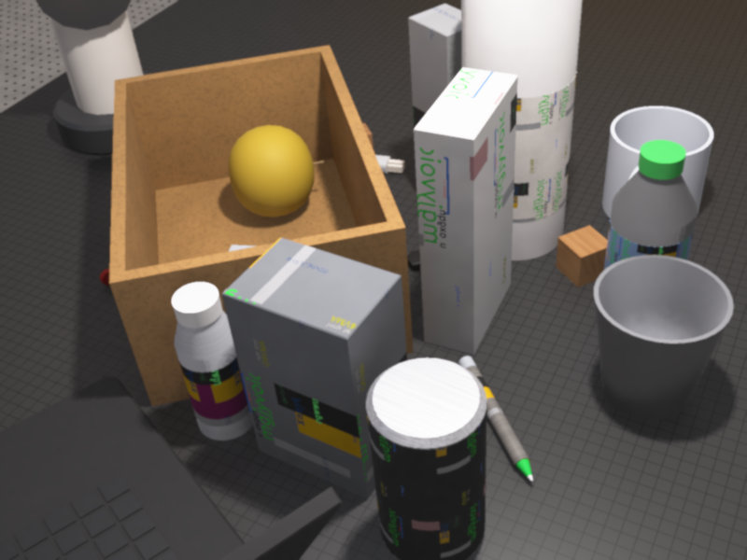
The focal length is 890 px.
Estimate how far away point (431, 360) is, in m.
0.50
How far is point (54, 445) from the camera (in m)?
0.62
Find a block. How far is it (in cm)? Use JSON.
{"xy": [582, 255], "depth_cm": 70.7}
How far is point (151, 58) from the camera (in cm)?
111.7
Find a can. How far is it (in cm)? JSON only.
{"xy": [429, 458], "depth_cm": 46.5}
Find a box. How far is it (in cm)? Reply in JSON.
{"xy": [466, 205], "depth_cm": 58.7}
